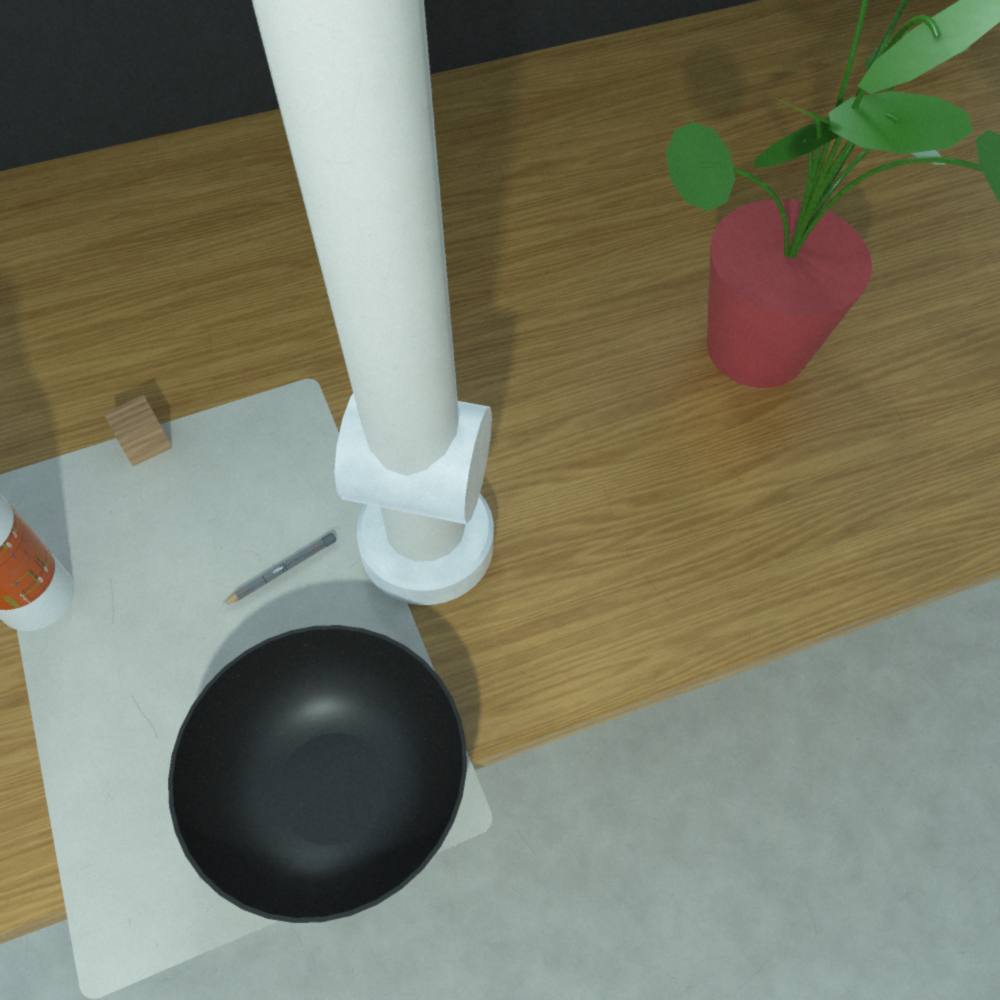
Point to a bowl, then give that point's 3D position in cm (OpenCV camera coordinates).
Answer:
[317,774], at (-13.2, 19.9, 69.9)

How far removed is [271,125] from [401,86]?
2.512 ft

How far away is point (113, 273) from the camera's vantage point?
0.952 m

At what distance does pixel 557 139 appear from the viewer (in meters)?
1.058

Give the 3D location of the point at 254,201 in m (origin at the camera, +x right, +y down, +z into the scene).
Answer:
(-0.256, -0.311, 1.005)

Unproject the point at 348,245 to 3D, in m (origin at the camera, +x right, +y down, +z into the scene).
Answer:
(-0.070, -0.118, 0.445)

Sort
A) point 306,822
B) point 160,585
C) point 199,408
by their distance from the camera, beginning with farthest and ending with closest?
point 199,408 > point 160,585 > point 306,822

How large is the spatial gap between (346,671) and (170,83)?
680mm

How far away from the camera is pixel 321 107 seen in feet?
1.232

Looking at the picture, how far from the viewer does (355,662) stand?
0.707 meters

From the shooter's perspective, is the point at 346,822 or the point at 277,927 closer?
the point at 346,822

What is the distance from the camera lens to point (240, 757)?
0.691 m

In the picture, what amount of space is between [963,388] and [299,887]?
27.97 inches

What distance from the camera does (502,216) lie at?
99.7 centimetres

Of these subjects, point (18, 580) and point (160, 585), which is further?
point (160, 585)

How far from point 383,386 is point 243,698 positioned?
0.914 ft

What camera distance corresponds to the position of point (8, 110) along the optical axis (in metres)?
0.975

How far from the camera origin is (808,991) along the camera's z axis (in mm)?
1347
